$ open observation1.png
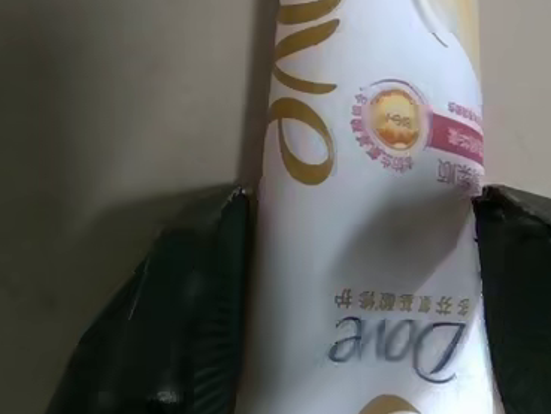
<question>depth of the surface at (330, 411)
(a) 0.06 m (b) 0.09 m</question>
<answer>(b) 0.09 m</answer>
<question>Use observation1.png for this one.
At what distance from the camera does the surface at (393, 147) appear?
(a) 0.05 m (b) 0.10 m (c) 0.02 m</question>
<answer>(b) 0.10 m</answer>
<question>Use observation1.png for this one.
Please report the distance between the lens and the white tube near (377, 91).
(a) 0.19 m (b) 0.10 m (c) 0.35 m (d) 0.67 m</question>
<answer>(b) 0.10 m</answer>
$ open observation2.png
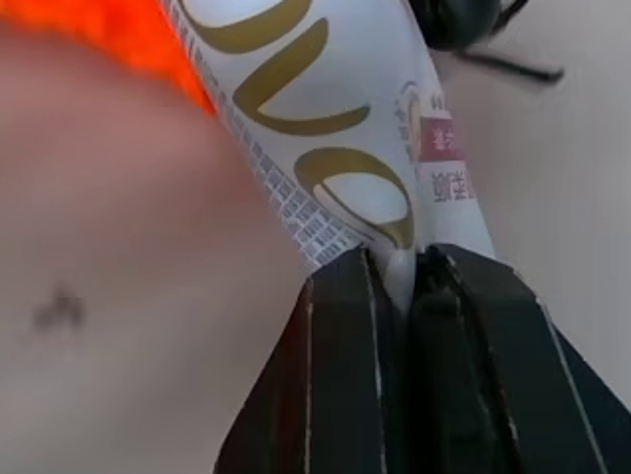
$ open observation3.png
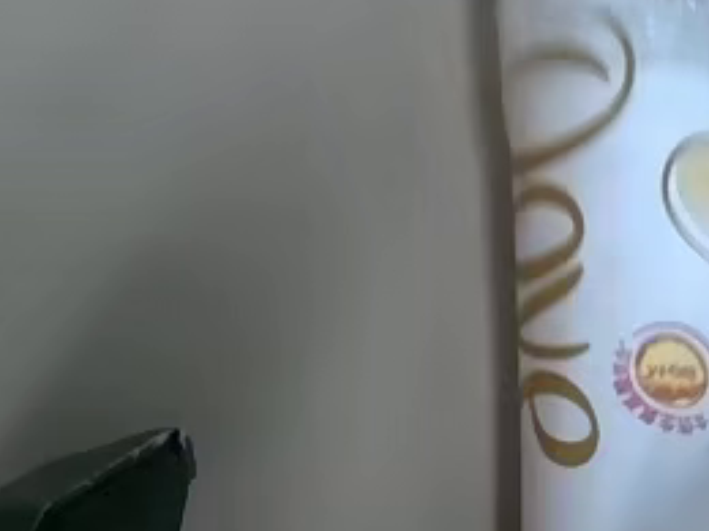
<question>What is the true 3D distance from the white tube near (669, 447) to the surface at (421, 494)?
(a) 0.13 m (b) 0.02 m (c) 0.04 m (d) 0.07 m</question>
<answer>(c) 0.04 m</answer>
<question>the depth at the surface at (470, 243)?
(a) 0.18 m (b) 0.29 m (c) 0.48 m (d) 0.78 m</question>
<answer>(a) 0.18 m</answer>
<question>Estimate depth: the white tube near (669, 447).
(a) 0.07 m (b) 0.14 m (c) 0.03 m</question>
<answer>(b) 0.14 m</answer>
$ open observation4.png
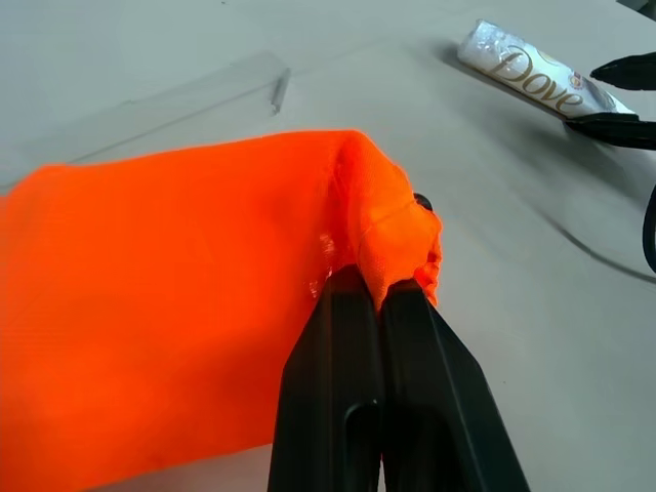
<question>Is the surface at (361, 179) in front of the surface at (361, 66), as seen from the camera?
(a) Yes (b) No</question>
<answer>(a) Yes</answer>
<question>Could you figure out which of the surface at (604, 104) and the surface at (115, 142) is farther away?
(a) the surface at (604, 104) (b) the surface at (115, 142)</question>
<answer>(a) the surface at (604, 104)</answer>
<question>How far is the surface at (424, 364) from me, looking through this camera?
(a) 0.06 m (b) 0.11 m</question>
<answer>(a) 0.06 m</answer>
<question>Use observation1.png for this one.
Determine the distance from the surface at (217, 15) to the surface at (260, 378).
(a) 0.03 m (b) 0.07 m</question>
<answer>(b) 0.07 m</answer>
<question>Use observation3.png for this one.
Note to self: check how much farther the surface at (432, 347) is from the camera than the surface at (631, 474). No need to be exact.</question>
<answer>0.03 m</answer>
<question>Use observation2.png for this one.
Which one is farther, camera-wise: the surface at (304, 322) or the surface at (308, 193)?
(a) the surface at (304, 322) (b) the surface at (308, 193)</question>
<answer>(b) the surface at (308, 193)</answer>
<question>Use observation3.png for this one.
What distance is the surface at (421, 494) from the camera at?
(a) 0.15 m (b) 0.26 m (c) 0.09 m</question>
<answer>(a) 0.15 m</answer>
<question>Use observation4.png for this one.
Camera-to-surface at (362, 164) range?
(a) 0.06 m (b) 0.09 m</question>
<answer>(b) 0.09 m</answer>
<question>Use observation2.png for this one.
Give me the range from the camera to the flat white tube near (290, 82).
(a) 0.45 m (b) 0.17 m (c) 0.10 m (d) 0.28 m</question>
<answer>(c) 0.10 m</answer>
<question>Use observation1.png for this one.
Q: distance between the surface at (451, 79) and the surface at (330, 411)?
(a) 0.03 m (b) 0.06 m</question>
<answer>(b) 0.06 m</answer>
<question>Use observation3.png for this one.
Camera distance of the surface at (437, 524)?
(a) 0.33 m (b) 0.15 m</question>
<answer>(b) 0.15 m</answer>
